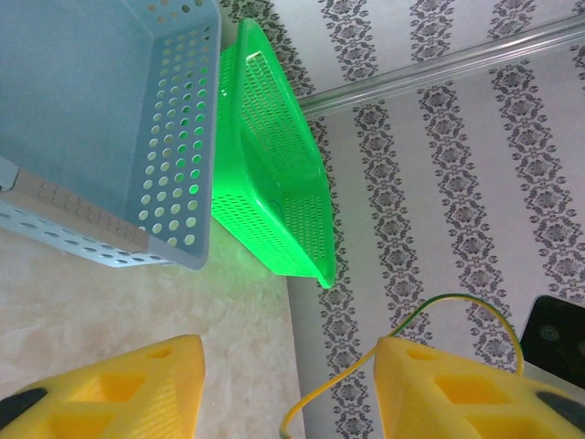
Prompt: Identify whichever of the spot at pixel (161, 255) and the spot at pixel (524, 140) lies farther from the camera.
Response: The spot at pixel (524, 140).

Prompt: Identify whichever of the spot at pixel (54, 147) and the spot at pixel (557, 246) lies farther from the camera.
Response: The spot at pixel (557, 246).

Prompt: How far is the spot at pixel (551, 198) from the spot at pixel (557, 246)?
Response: Approximately 8.5 centimetres.

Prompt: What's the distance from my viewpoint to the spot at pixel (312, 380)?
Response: Approximately 70.5 centimetres.

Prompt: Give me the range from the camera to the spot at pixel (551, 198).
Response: Approximately 62.2 centimetres.

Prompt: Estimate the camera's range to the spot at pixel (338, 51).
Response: Approximately 65.7 centimetres.

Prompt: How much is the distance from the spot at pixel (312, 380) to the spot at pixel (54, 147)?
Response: Approximately 61.8 centimetres.

